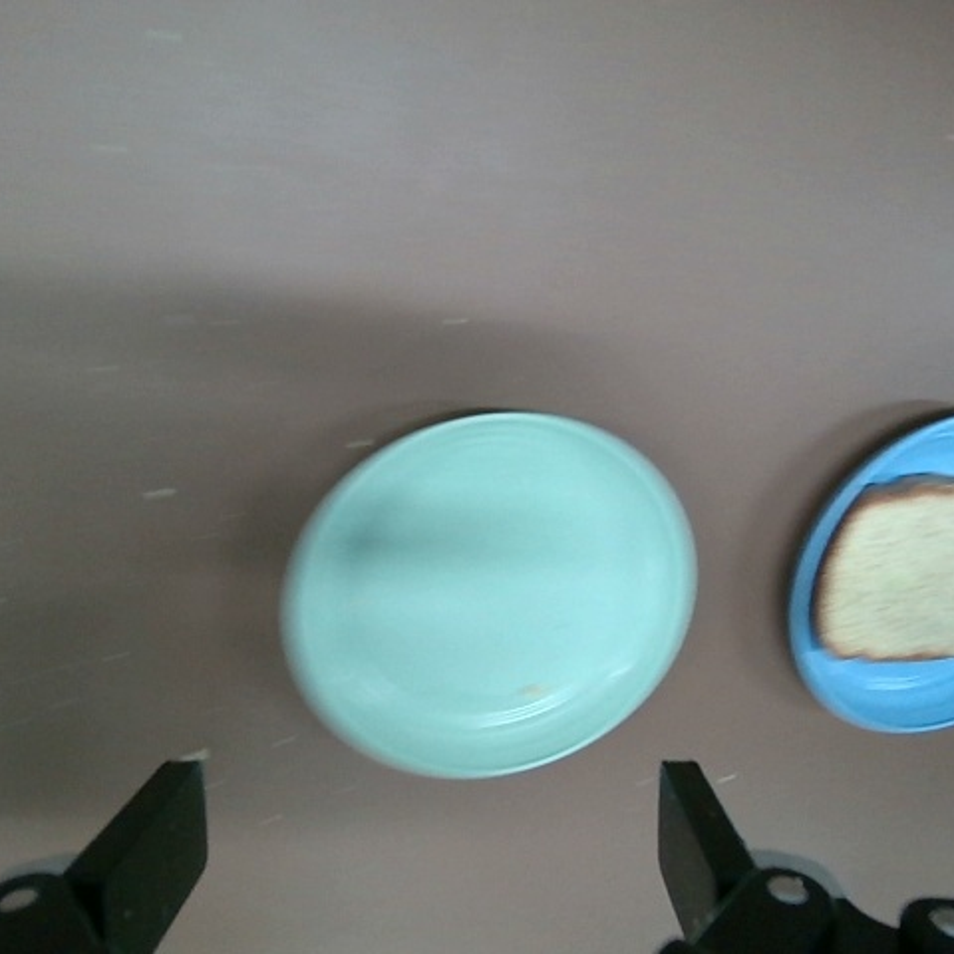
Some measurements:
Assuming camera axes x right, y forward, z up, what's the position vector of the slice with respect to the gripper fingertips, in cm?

[26.0, 26.5, 1.6]

